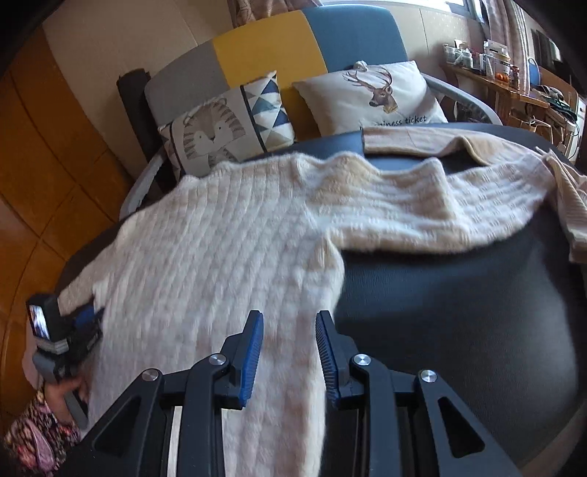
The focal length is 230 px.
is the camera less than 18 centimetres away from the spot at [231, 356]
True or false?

true

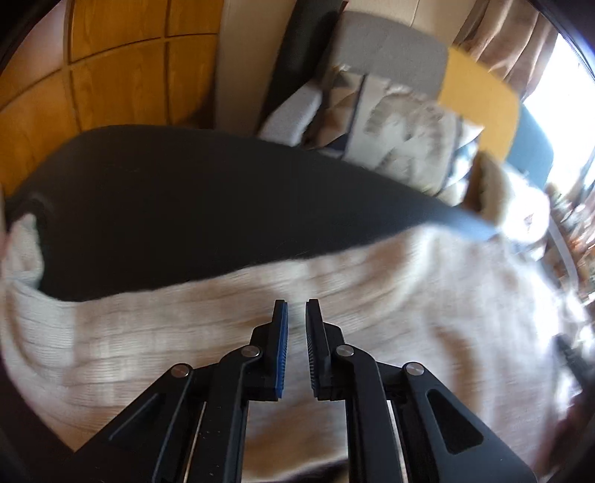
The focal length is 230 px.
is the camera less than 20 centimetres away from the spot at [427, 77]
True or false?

false

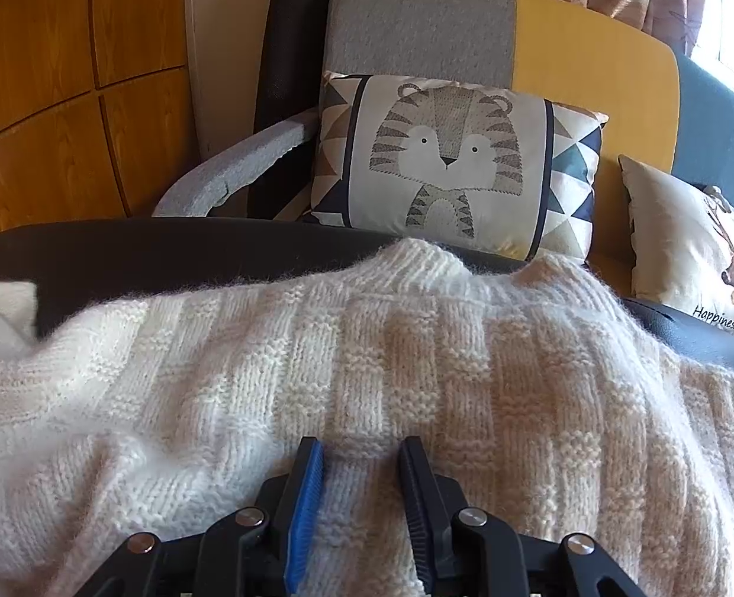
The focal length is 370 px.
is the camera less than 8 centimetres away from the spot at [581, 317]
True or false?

false

